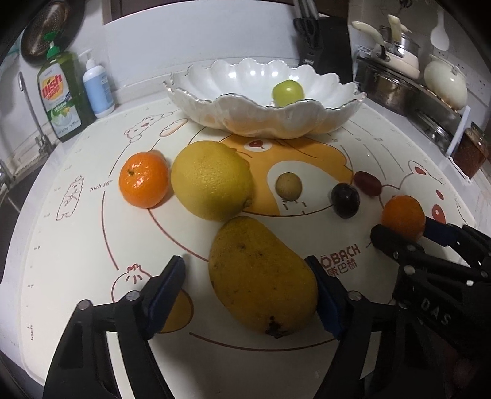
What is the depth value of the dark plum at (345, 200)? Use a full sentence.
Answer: Relative to the camera, the dark plum at (345, 200) sits at a depth of 13.5 cm.
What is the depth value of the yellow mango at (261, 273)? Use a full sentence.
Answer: Relative to the camera, the yellow mango at (261, 273) sits at a depth of 8.5 cm.
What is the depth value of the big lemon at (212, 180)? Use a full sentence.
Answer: Relative to the camera, the big lemon at (212, 180) sits at a depth of 11.0 cm.
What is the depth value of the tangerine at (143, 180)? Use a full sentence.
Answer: Relative to the camera, the tangerine at (143, 180) sits at a depth of 12.8 cm.
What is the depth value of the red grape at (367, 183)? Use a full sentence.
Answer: Relative to the camera, the red grape at (367, 183) sits at a depth of 15.6 cm.
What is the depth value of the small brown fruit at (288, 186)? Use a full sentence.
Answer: Relative to the camera, the small brown fruit at (288, 186) sits at a depth of 14.7 cm.
